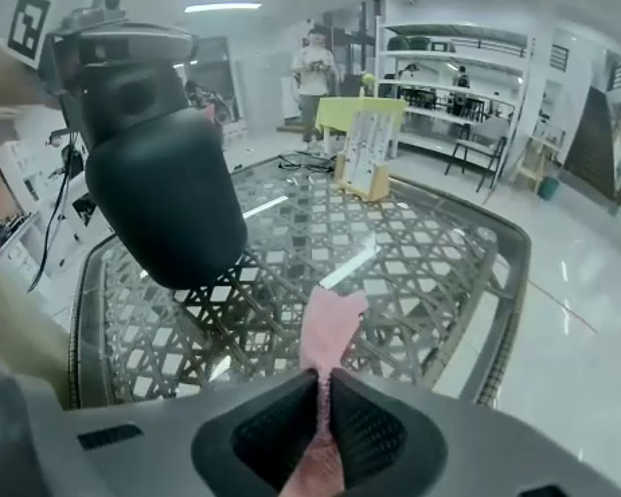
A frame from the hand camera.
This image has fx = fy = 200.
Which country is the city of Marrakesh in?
Morocco
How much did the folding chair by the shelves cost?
The photo can't tell me the chair's price.
Depth-wise, pixel [422, 202] or pixel [450, 313]: which comes first?
pixel [450, 313]
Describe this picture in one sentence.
A gripper holds a piece of pink material over a glass-topped table with a woven lattice pattern, with a large black object on the left and a person standing in the background of a bright room.
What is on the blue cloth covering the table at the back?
The cloth is yellow-green, not blue.
